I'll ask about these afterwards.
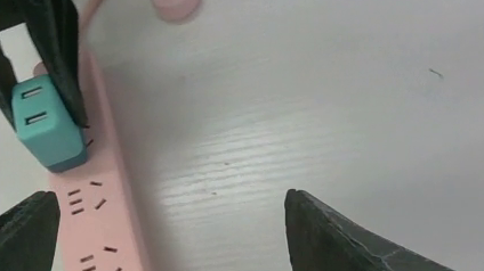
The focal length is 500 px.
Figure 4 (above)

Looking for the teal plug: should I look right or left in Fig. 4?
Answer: left
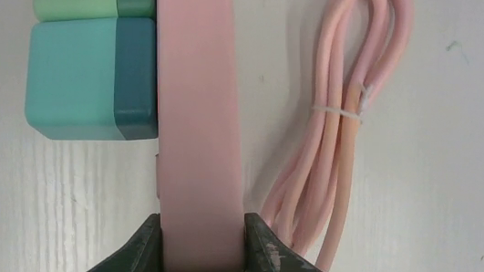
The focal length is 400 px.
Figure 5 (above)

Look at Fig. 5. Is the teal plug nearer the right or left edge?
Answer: left
